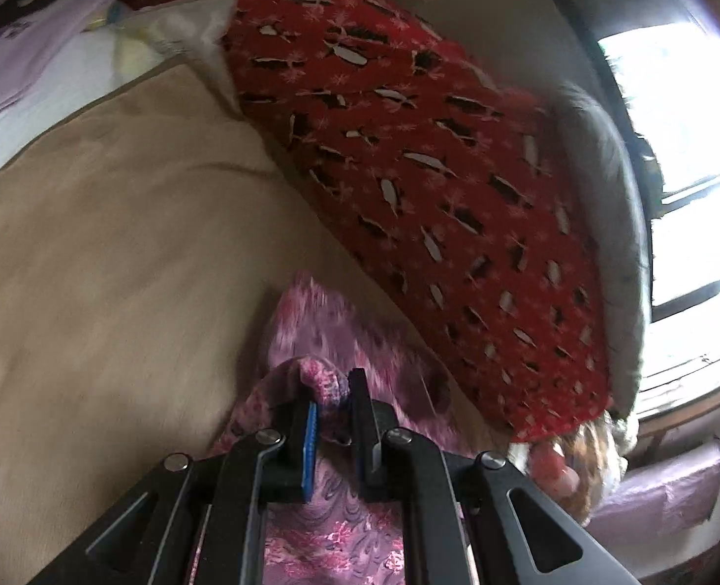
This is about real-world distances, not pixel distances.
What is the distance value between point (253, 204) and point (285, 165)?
7.8 centimetres

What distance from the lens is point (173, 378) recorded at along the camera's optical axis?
5.16 inches

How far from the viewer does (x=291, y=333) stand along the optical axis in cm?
17.9

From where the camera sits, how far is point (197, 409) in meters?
0.14

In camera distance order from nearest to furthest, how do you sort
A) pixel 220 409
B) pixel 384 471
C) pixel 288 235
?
pixel 384 471 < pixel 220 409 < pixel 288 235

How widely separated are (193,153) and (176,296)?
115mm

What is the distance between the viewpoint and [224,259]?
0.597ft

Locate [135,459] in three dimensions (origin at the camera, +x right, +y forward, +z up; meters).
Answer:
(-0.106, 0.098, -0.080)

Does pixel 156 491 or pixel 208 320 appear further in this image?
pixel 208 320

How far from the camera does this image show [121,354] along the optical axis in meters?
0.11

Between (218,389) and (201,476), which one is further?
(218,389)

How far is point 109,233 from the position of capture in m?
0.12

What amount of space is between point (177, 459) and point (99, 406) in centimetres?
8.1

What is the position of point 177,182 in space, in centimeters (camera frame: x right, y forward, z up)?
(-12.1, 16.7, 7.5)

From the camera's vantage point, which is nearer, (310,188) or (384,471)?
(384,471)

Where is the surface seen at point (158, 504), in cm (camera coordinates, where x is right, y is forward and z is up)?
(-4.2, 4.2, -4.6)

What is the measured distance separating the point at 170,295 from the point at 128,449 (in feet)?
0.28

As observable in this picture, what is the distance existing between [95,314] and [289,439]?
4.56 inches

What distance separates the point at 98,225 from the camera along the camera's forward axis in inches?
4.56

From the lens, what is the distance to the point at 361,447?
7.5 cm

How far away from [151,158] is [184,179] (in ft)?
0.10

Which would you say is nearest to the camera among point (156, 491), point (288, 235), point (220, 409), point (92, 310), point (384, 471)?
point (156, 491)

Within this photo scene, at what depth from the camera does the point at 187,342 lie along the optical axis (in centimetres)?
14.4
